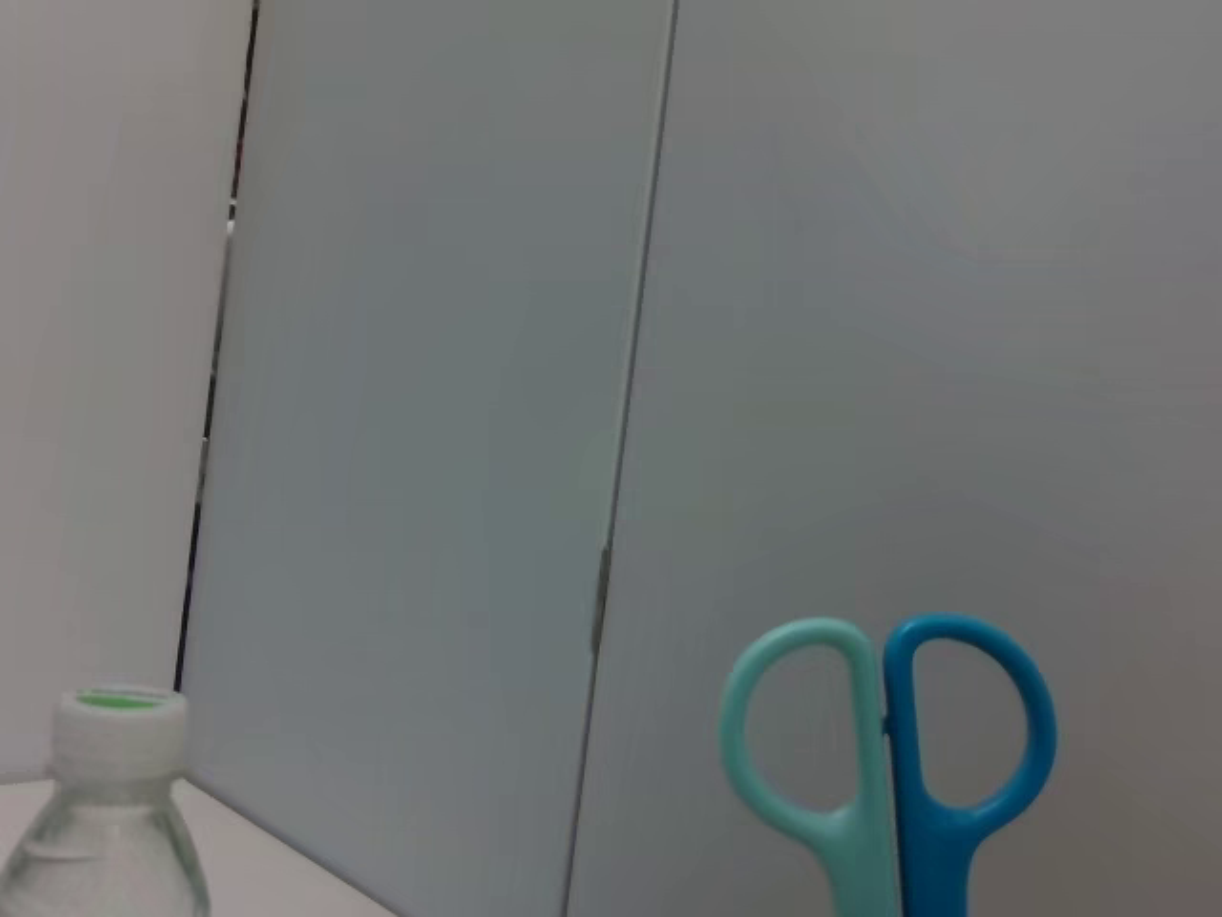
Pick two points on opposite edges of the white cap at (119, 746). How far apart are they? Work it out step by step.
Physical span: about 2.4 cm
Edge pixels: (119, 686), (119, 780)
Apparent span = 780 - 686 = 94 px
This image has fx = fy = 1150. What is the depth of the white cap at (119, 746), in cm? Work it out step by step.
Depth = focal length * physical span / apparent span = 1150 * 2.4 / 94 = 29.4 cm
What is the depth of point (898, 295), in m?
0.430
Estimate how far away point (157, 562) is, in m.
0.789
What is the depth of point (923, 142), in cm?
42.9
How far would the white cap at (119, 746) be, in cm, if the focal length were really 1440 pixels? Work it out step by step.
Depth = focal length * physical span / apparent span = 1440 * 2.4 / 94 = 36.8 cm
